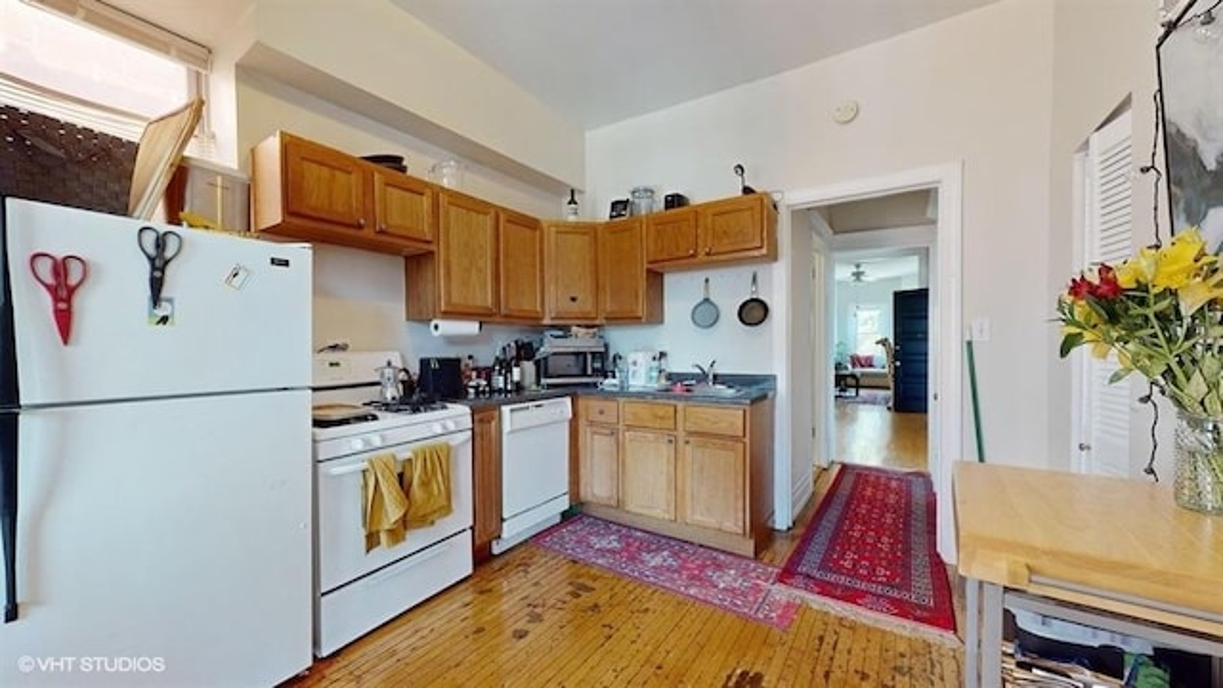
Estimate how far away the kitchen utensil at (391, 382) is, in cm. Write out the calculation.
Edge pixels: (389, 360), (392, 403)
True size ~ 23.8 cm
Size in the image = sqrt((392 - 389)**2 + (403 - 360)**2) = 43 px
Focal length ~ 470 px
Depth = focal length * true size / size in the image = 470 * 23.8 / 43 = 260.1 cm
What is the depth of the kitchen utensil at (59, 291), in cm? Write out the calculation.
Edge pixels: (31, 254), (70, 344)
True size ~ 25.6 cm
Size in the image = sqrt((70 - 31)**2 + (344 - 254)**2) = 98 px
Depth = focal length * true size / size in the image = 470 * 25.6 / 98 = 122.8 cm
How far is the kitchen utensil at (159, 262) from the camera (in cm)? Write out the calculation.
Edge pixels: (143, 226), (159, 308)
True size ~ 24.7 cm
Size in the image = sqrt((159 - 143)**2 + (308 - 226)**2) = 84 px
Depth = focal length * true size / size in the image = 470 * 24.7 / 84 = 138.2 cm
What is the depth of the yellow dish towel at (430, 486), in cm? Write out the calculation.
Edge pixels: (427, 444), (428, 526)
True size ~ 37.9 cm
Size in the image = sqrt((428 - 427)**2 + (526 - 444)**2) = 82 px
Depth = focal length * true size / size in the image = 470 * 37.9 / 82 = 217.2 cm
